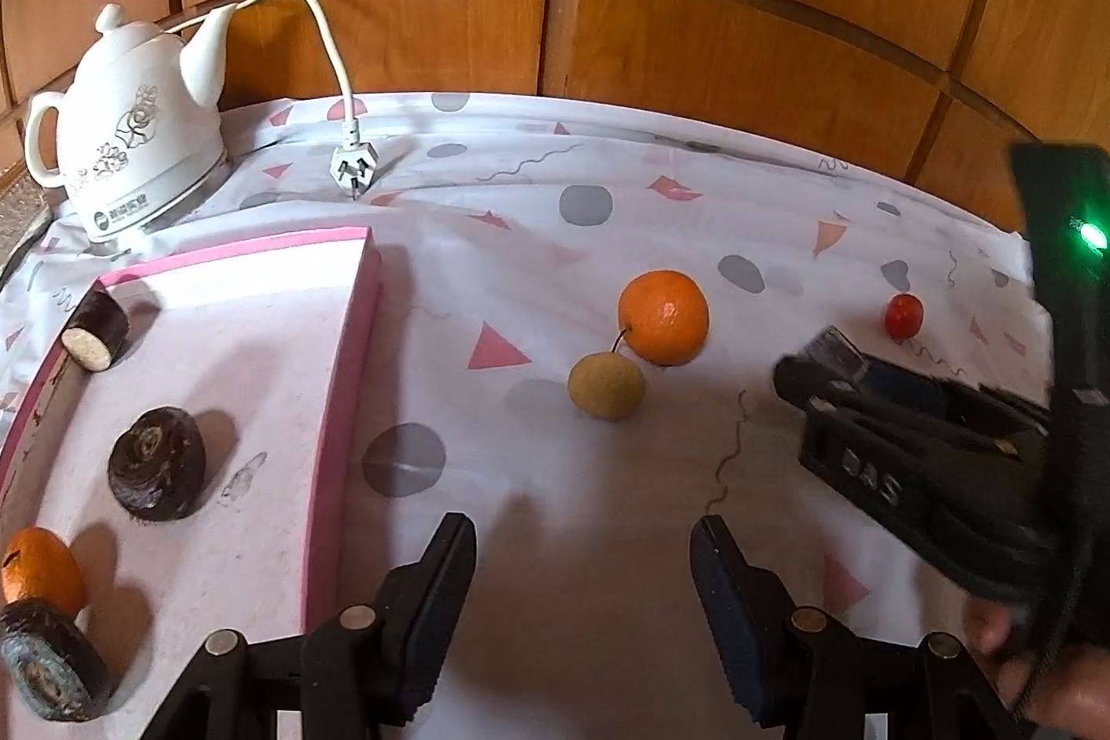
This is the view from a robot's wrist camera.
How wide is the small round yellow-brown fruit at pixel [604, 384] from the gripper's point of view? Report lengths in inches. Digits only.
1.1
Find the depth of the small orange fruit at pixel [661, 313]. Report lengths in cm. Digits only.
19.3
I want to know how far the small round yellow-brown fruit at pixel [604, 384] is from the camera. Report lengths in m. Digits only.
0.179
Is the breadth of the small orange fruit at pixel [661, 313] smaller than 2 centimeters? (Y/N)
N
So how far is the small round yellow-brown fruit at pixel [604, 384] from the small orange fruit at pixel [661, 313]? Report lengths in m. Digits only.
0.040
